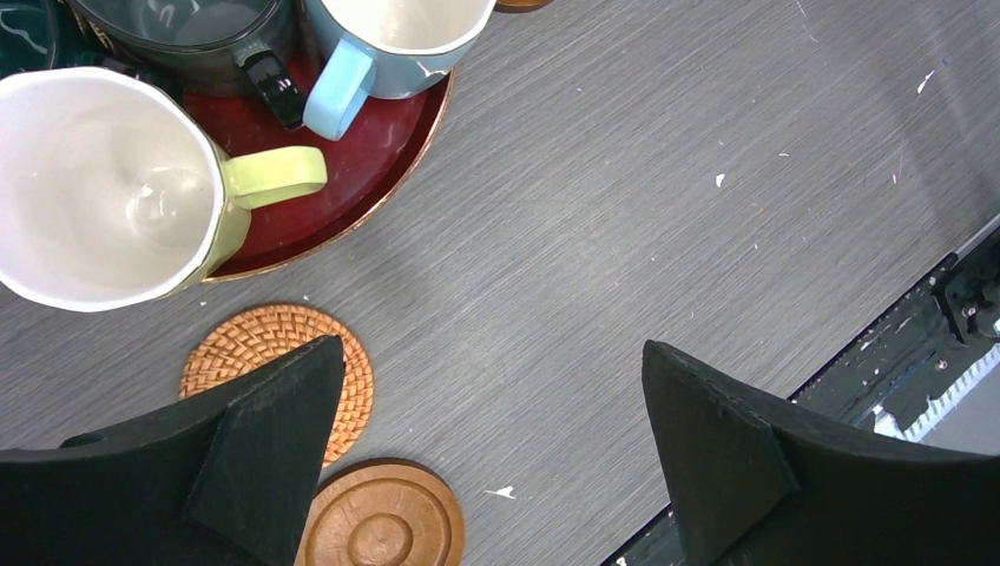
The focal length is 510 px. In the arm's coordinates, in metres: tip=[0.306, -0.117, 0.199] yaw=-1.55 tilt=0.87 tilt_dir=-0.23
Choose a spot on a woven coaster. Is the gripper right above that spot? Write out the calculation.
Woven coaster: at (272, 329)
Where the gripper would land: (413, 303)
Gap right in the image: about -0.083 m
Gap up in the image: about -0.013 m
Image right, in the arm's axes = (cos(yaw), sin(yaw)) = (cos(-1.55), sin(-1.55)) = (0.021, -1.000)
Image up, in the arm's axes = (-sin(yaw), cos(yaw)) = (1.000, 0.021)
Move = gap right * image right + gap up * image up = -0.083 * (0.021, -1.000) + (-0.013) * (1.000, 0.021) = (-0.015, 0.083) m
New position = tip + move = (0.306, -0.117) + (-0.015, 0.083) = (0.291, -0.034) m
Length of the move = sqrt((-0.015)^2 + 0.083^2) = 0.084 m
Lined up (within 0.02 m)? 0.084 >= 0.02, so no
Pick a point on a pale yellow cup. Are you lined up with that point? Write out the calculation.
Pale yellow cup: at (130, 197)
Where the gripper would land: (413, 303)
Gap right in the image: about -0.148 m
Gap up in the image: about 0.060 m
Image right, in the arm's axes = (cos(yaw), sin(yaw)) = (cos(-1.55), sin(-1.55)) = (0.021, -1.000)
Image up, in the arm's axes = (-sin(yaw), cos(yaw)) = (1.000, 0.021)
Move = gap right * image right + gap up * image up = -0.148 * (0.021, -1.000) + 0.060 * (1.000, 0.021) = (0.057, 0.149) m
New position = tip + move = (0.306, -0.117) + (0.057, 0.149) = (0.363, 0.032) m
Length of the move = sqrt(0.057^2 + 0.149^2) = 0.160 m
Lined up (within 0.02 m)? 0.160 >= 0.02, so no
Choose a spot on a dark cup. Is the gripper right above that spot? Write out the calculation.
Dark cup: at (219, 41)
Where the gripper would land: (413, 303)
Gap right in the image: about -0.090 m
Gap up in the image: about 0.115 m
Image right, in the arm's axes = (cos(yaw), sin(yaw)) = (cos(-1.55), sin(-1.55)) = (0.021, -1.000)
Image up, in the arm's axes = (-sin(yaw), cos(yaw)) = (1.000, 0.021)
Move = gap right * image right + gap up * image up = -0.090 * (0.021, -1.000) + 0.115 * (1.000, 0.021) = (0.113, 0.092) m
New position = tip + move = (0.306, -0.117) + (0.113, 0.092) = (0.419, -0.025) m
Length of the move = sqrt(0.113^2 + 0.092^2) = 0.146 m
Lined up (within 0.02 m)? 0.146 >= 0.02, so no
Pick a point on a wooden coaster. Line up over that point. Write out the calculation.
Wooden coaster: at (383, 521)
Where the gripper would land: (413, 303)
Gap right in the image: about -0.020 m
Gap up in the image: about -0.141 m
Image right, in the arm's axes = (cos(yaw), sin(yaw)) = (cos(-1.55), sin(-1.55)) = (0.021, -1.000)
Image up, in the arm's axes = (-sin(yaw), cos(yaw)) = (1.000, 0.021)
Move = gap right * image right + gap up * image up = -0.020 * (0.021, -1.000) + (-0.141) * (1.000, 0.021) = (-0.141, 0.017) m
New position = tip + move = (0.306, -0.117) + (-0.141, 0.017) = (0.165, -0.100) m
Length of the move = sqrt((-0.141)^2 + 0.017^2) = 0.142 m
Lined up already (within 0.02 m)? 0.142 >= 0.02, so no
